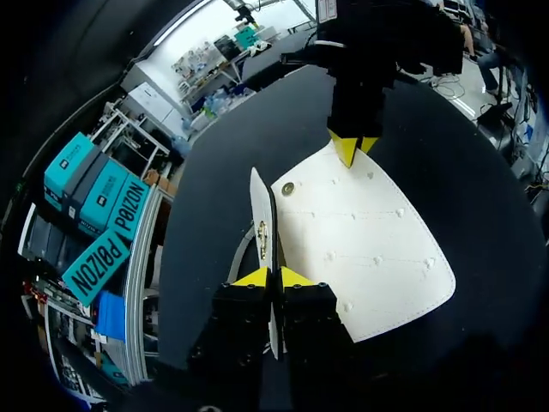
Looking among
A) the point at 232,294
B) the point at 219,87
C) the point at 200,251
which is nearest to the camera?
the point at 232,294

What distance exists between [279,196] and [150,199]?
86.0 centimetres

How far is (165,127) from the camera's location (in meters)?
3.32

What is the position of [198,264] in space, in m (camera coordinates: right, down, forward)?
(-0.134, 0.108, 0.290)

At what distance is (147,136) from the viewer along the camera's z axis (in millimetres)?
2917

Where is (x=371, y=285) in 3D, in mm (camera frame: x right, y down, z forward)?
(71, 59, 108)

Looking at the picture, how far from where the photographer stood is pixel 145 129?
10.012 feet

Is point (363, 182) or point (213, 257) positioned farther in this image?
point (213, 257)

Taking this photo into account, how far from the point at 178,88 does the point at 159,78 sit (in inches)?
28.58

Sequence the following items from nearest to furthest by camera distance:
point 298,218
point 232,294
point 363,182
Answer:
point 232,294, point 363,182, point 298,218

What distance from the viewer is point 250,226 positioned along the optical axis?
269mm

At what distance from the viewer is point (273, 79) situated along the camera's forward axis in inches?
33.29

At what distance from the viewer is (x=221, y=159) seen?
1.420 ft

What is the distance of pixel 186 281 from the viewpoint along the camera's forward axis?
11.30 inches

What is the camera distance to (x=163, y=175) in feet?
10.71

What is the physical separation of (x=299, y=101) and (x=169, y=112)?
467.3 cm

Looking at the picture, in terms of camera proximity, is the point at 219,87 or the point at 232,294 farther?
the point at 219,87

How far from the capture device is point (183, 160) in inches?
133.39

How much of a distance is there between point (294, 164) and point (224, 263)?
0.19 metres

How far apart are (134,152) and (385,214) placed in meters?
3.81

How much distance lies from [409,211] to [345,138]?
84 mm

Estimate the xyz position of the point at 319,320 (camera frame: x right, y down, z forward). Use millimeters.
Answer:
(19, 49, 64)

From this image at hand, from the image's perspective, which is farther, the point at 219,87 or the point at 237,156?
the point at 219,87
